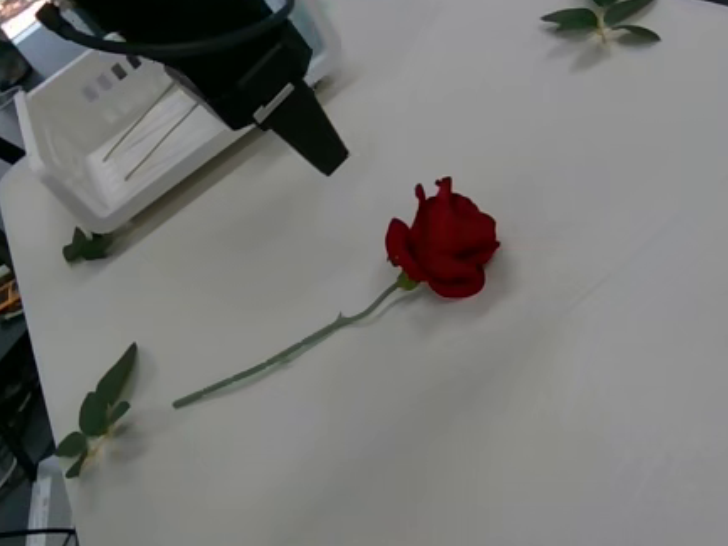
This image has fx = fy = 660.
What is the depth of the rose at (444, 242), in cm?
49.2
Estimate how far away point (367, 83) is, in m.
0.754
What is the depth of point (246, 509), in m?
0.482
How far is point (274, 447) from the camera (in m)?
0.504
